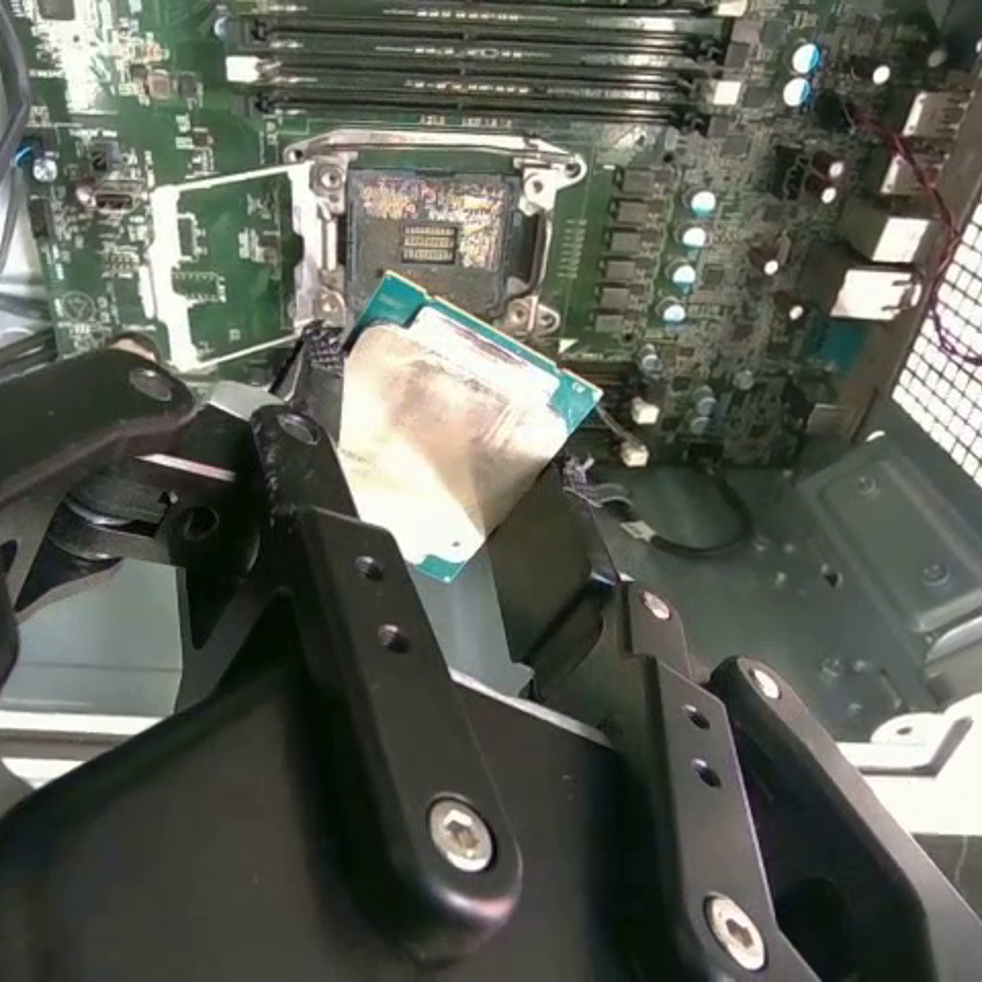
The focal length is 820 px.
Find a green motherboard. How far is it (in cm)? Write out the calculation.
Pixel: (616, 179)
Endpoints: (35, 233), (837, 233)
Apparent size = 837 - 35 = 802 px
Real size ~ 28.4 cm
Depth = focal length * real size / apparent size = 820 * 28.4 / 802 = 29.0 cm
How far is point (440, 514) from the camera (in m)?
0.15
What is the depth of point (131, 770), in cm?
6.2
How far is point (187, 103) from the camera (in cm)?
26.6
